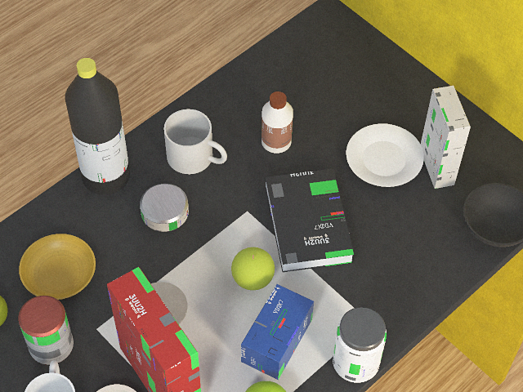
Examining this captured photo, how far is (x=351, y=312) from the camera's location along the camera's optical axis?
5.811 ft

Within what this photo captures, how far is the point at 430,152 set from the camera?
2043 mm

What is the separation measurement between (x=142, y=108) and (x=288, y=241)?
1.38 meters

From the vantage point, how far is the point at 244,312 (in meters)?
1.91

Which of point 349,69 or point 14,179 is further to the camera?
point 14,179

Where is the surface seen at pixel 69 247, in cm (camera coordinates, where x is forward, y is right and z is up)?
(196.8, -33.6, -9.1)

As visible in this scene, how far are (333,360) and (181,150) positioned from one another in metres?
0.47

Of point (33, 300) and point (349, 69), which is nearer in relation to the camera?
point (33, 300)

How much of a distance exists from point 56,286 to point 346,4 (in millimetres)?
842

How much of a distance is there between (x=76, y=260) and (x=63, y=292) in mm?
66

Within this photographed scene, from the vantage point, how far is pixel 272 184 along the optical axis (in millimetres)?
2024

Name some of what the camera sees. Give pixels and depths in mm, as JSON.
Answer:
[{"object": "bowl", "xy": [495, 214], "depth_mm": 2025}]

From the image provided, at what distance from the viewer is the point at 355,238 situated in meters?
2.00

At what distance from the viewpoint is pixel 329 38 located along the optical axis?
7.396 ft

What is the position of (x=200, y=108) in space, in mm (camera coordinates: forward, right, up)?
(2154, -116, 168)

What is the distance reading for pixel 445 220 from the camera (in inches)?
79.55

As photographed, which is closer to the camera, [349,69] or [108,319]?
[108,319]

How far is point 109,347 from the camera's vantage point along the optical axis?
1.88m
